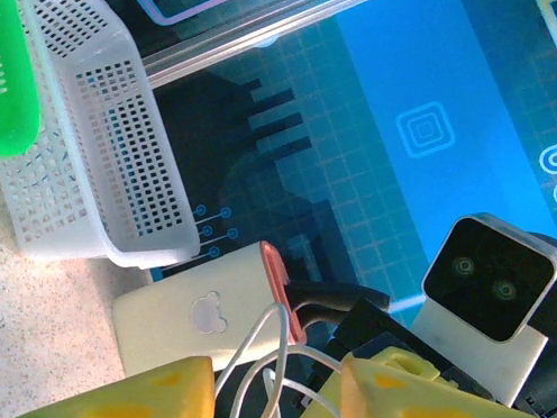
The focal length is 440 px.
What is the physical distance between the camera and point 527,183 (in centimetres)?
66.1

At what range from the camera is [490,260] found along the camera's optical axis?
177mm

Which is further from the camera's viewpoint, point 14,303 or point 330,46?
point 330,46

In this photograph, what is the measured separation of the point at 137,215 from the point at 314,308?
272mm

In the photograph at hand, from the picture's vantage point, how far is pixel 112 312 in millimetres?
521

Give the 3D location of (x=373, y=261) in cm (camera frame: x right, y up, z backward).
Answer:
(14.8, -8.2, -68.7)

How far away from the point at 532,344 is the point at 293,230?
1.774 ft

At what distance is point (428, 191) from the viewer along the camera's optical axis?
68.3 centimetres

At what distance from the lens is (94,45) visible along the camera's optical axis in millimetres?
603

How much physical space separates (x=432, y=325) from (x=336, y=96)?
575 mm

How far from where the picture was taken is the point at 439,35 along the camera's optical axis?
70.0 centimetres

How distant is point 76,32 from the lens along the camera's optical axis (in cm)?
57.0

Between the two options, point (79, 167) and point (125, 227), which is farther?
point (125, 227)

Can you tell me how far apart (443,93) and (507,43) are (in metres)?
0.122

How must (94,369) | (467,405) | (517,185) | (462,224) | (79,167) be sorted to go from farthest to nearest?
(517,185) > (94,369) > (79,167) > (462,224) > (467,405)

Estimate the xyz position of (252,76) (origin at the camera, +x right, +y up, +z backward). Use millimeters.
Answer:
(-45, 222, -743)

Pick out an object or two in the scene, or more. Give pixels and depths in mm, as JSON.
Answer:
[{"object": "beige holder", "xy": [198, 317], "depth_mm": 498}]

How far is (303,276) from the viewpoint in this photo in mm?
700
